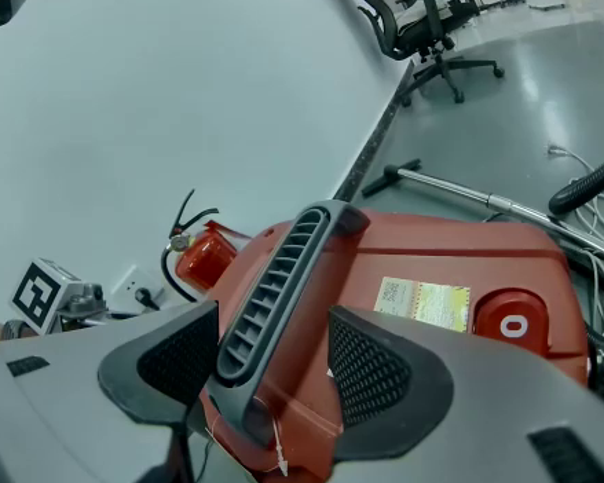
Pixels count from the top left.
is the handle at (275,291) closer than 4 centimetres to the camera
No
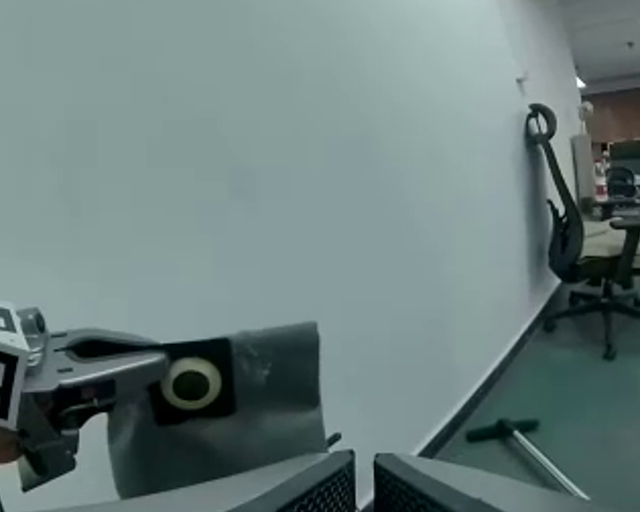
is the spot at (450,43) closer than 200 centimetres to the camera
Yes
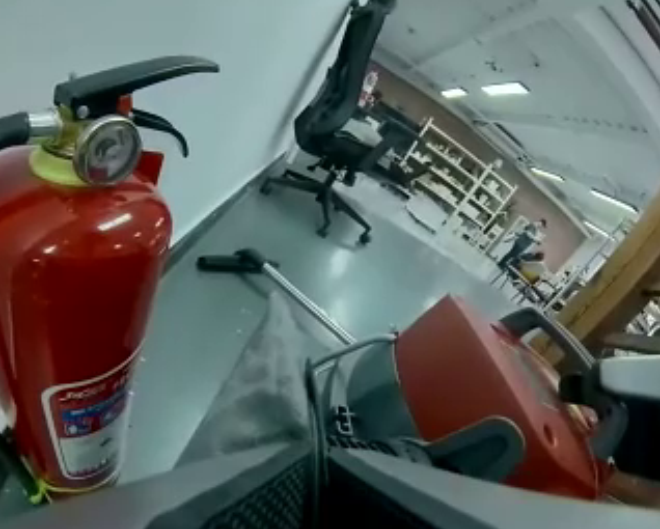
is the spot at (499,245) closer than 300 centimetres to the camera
No
